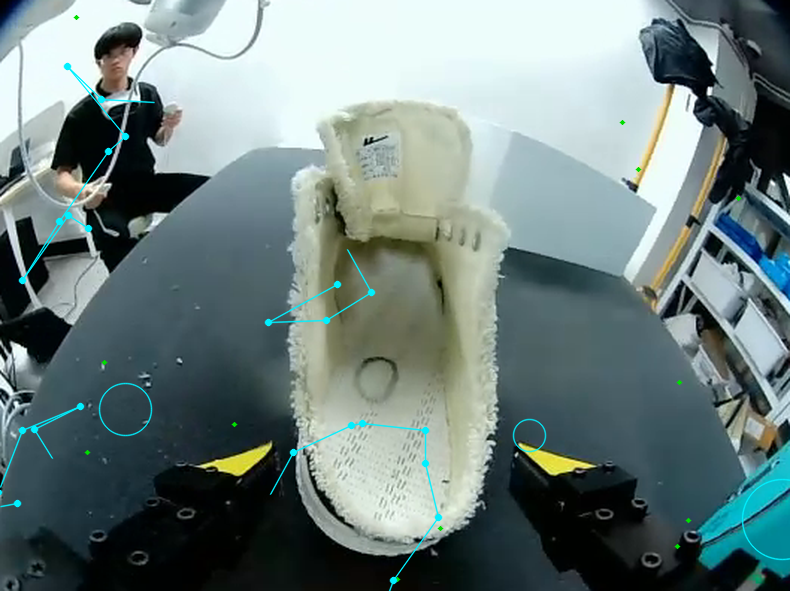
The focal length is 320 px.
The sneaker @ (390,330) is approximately 0.077 metres in width.
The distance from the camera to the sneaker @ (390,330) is 0.195 metres.
